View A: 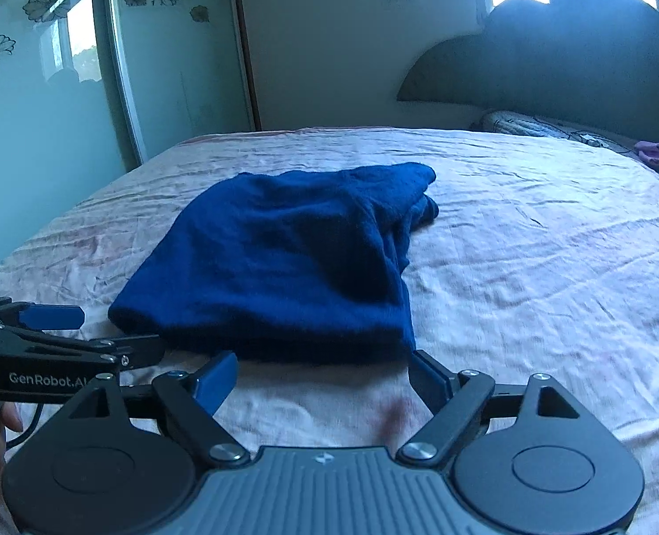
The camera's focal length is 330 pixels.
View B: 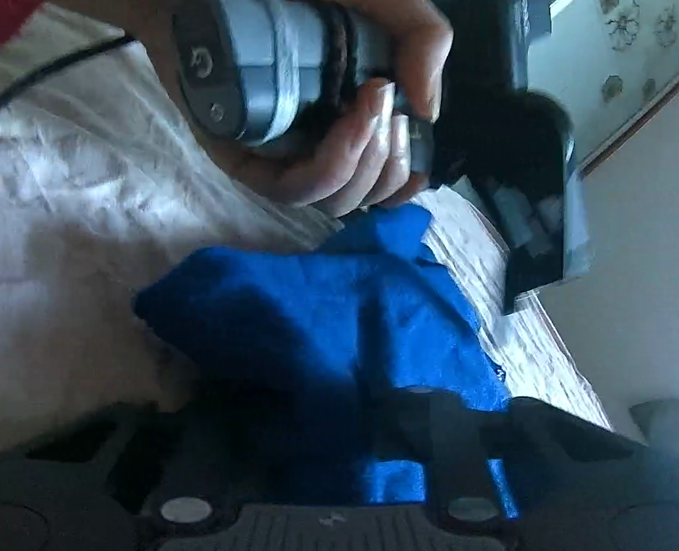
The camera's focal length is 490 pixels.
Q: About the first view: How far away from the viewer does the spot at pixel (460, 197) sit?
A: Estimated at 13.4 inches.
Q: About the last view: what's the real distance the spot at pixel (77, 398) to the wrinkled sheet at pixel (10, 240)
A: Looks like 1.9 inches.
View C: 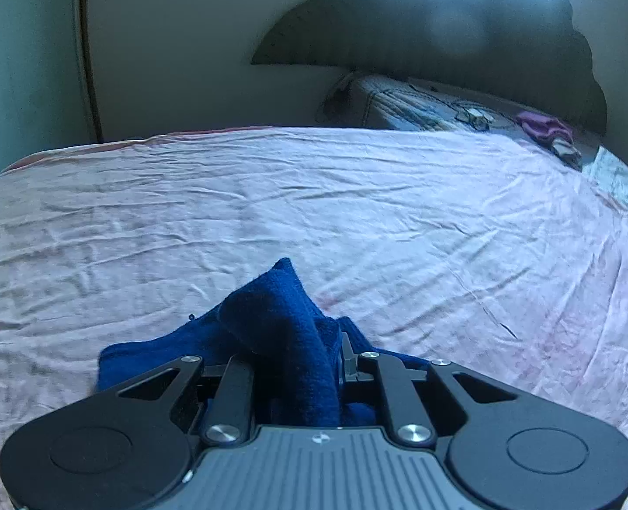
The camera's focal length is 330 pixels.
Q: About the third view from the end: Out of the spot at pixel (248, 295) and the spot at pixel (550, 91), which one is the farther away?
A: The spot at pixel (550, 91) lies farther out.
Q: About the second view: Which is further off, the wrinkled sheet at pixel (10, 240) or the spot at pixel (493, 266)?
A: The spot at pixel (493, 266) lies farther out.
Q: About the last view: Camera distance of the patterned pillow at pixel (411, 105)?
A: About 32.1 inches.
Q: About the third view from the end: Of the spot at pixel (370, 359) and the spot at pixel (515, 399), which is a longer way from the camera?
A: I think the spot at pixel (370, 359).
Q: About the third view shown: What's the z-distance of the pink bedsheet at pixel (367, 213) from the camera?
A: Maybe 14.7 inches.
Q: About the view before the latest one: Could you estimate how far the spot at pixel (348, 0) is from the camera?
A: Depth: 5.4 inches.
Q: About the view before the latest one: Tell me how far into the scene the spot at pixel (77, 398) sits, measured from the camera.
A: Its depth is about 3.9 inches.
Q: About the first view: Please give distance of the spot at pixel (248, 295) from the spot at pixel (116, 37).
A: Approximately 43.0 inches.
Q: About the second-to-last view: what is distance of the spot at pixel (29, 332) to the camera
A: Estimated at 3.9 inches.
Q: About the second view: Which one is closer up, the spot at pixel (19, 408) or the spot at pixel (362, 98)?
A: Should be the spot at pixel (19, 408).
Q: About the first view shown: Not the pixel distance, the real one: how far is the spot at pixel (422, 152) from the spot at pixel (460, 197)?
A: About 7.6 inches.
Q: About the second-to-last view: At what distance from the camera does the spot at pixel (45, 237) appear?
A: Looks like 4.8 inches.
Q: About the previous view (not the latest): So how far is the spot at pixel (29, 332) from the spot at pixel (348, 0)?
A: Best guess: 5.3 inches.
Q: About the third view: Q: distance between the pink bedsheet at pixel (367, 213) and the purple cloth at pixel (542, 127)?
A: Around 38.0 inches.
